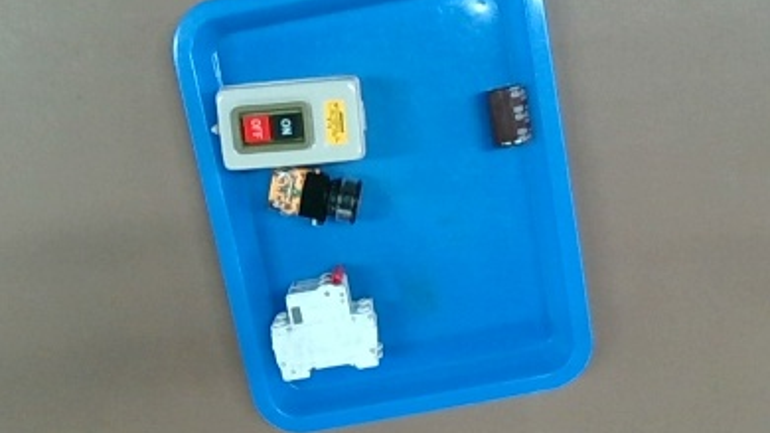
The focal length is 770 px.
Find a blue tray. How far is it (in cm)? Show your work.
Location: (541, 299)
Edge pixels: (211, 225), (566, 158)
Span in the image = √((566 - 211)² + (225 - 158)²) = 361 px
Real span ≈ 26.3 cm
Distance from the camera = focal length × real span / span in the image = 770 × 26.3 / 361 = 56.1 cm
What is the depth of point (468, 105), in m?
0.574
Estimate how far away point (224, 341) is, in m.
0.611
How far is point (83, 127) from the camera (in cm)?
57.9
